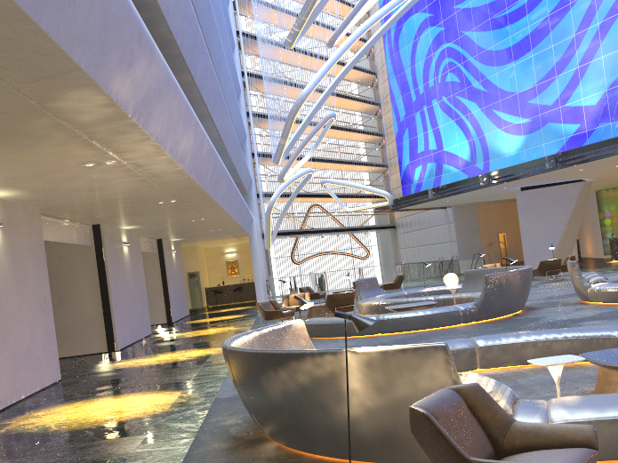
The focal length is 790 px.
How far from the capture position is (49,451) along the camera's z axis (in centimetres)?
842

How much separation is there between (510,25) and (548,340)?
28.4 metres

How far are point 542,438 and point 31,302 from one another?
451 inches

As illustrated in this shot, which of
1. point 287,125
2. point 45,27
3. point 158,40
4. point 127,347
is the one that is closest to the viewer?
point 45,27

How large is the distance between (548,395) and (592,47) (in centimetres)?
2569

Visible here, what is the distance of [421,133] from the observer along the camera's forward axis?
4432 cm

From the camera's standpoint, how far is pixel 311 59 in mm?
58583

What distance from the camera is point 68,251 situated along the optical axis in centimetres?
2092

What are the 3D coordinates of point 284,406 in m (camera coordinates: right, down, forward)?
(-0.20, 1.47, 6.55)

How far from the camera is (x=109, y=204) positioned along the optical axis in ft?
54.9

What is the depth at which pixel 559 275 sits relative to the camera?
30552 millimetres

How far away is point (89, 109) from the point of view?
307 inches

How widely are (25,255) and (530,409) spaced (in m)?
11.0

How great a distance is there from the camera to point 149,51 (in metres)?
8.32

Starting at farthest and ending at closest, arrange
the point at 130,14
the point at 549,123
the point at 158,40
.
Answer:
the point at 549,123
the point at 158,40
the point at 130,14

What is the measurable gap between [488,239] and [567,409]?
4819 cm

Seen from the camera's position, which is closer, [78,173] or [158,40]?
[78,173]

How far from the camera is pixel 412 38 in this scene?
145ft

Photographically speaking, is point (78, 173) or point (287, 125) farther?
point (287, 125)

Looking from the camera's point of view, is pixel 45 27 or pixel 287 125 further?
pixel 287 125

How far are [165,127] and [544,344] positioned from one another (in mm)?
5612

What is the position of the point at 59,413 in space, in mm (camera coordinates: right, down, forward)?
(-3565, 2600, 11084)

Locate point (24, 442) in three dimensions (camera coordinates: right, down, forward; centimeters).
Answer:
(-337, 250, 918)
